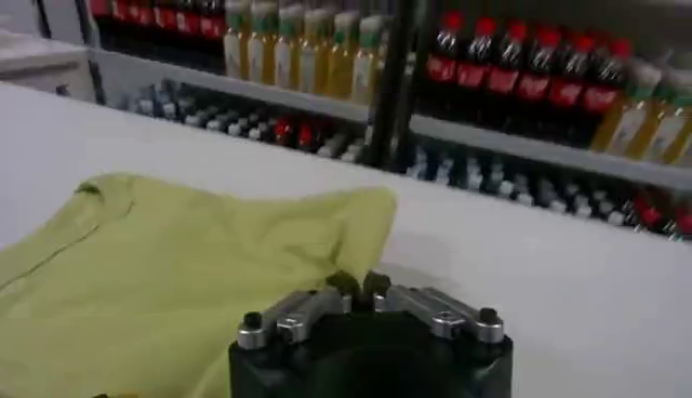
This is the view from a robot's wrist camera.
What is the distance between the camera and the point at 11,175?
Approx. 33.2 centimeters
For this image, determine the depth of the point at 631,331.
Approx. 27.3 centimeters
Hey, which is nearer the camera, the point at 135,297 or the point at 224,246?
The point at 135,297
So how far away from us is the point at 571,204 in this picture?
Approx. 95.2 centimeters
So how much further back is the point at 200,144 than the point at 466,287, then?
Approx. 15.3 centimeters
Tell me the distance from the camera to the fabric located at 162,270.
Approx. 25.5 centimeters
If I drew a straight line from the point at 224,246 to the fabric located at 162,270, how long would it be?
Approx. 4.7 centimeters
